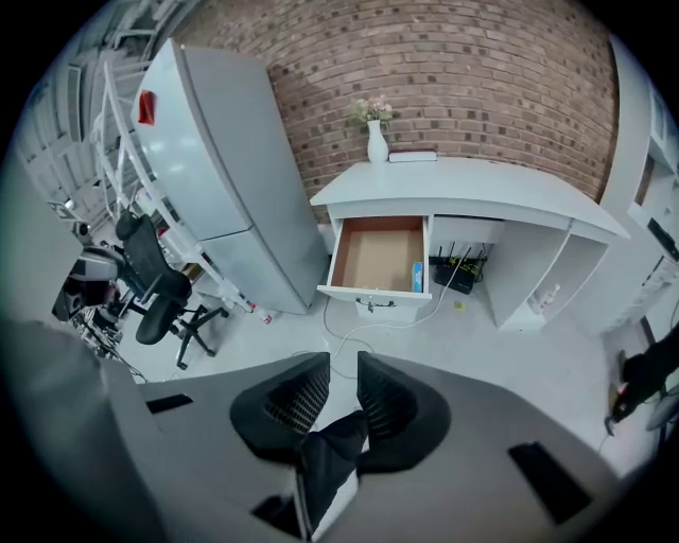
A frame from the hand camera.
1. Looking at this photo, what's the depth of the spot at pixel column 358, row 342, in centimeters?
I'd estimate 109.3 centimeters.
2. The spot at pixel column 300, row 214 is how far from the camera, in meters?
Roughly 1.145 meters.
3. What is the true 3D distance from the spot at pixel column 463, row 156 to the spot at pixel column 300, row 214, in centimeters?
123.7 centimeters
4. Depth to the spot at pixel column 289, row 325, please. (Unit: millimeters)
1298 millimeters.
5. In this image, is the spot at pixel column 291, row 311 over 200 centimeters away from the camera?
No.
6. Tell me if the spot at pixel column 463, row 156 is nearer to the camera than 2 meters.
Yes.
